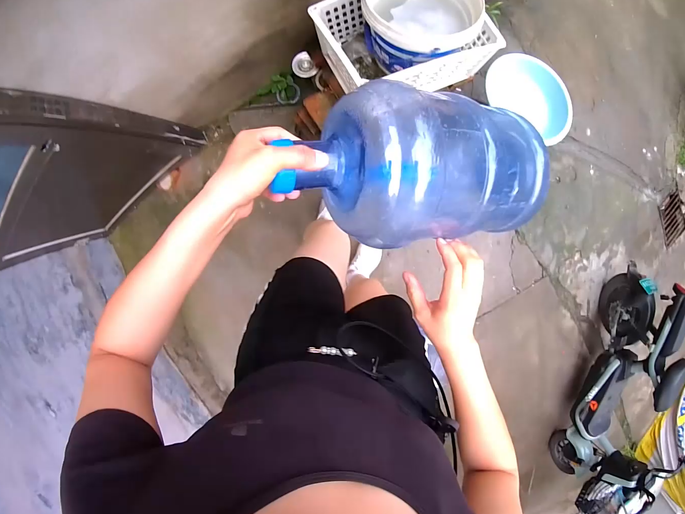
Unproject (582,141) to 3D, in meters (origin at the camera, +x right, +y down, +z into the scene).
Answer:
(1.276, -0.640, 1.216)

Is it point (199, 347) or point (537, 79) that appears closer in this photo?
point (537, 79)

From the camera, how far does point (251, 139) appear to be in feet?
0.919

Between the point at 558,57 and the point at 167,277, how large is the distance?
1.889 metres

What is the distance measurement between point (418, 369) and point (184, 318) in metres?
1.499

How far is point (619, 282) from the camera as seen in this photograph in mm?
1313

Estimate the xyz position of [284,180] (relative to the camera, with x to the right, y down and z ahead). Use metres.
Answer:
(-0.057, -0.074, 0.292)

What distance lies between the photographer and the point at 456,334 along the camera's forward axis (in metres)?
0.360

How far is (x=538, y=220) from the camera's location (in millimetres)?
1308

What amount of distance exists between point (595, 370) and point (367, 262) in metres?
1.451

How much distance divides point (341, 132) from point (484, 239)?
4.040 feet

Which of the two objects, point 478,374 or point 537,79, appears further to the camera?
point 537,79

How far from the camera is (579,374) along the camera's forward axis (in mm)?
1505

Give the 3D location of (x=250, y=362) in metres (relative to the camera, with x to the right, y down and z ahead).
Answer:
(-0.137, 0.152, 0.422)

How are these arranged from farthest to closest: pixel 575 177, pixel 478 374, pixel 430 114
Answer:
pixel 575 177, pixel 478 374, pixel 430 114

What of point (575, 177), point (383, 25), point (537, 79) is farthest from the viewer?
point (575, 177)

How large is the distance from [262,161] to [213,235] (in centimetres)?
8.2

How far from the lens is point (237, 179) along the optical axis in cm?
26.0

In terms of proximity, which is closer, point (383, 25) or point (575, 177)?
point (383, 25)

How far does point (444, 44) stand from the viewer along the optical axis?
0.598 metres

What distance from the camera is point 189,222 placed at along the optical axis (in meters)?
0.259

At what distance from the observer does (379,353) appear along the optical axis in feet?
1.491

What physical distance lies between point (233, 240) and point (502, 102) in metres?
1.310
